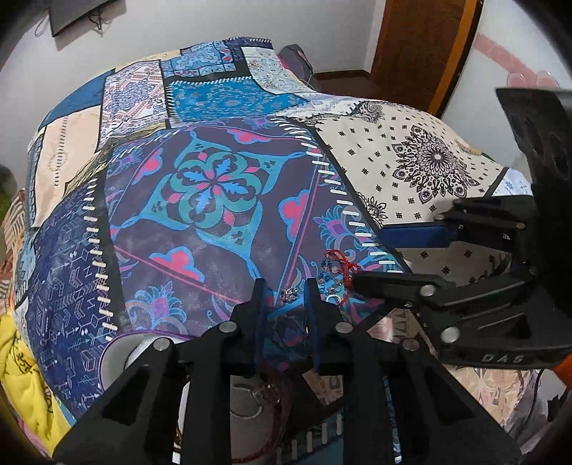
Question: Judging by depth only, is the bedspread at (215, 186) nearer to the viewer than the point at (286, 131)?
Answer: Yes.

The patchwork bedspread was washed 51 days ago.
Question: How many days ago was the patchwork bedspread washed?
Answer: The patchwork bedspread was washed 51 days ago.

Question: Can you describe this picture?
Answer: A black robotic gripper reaches toward a small piece of jewelry with a red part on a colorful patchwork bedspread, with a wooden door in the background.

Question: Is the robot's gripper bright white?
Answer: No, the gripper is black.

Question: Range to the point at (298, 317)? Round it.
Answer: Approx. 0.13 m.

Question: Camera distance of the point at (252, 214)? Round it.
Answer: Approx. 0.15 m.

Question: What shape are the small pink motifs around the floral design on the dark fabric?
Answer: Heart-shaped

